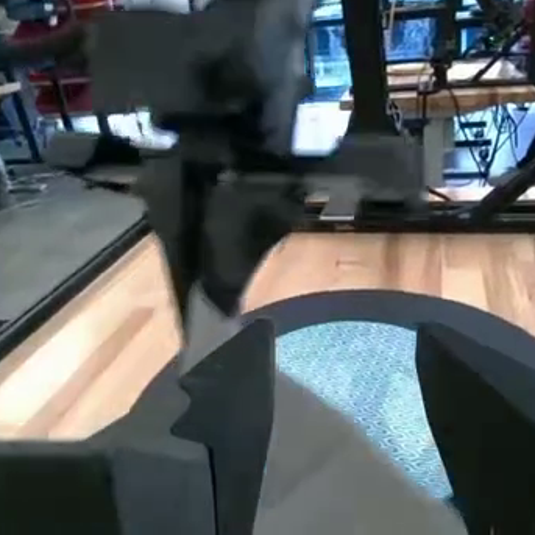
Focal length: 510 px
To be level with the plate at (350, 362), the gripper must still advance 29.2 cm.
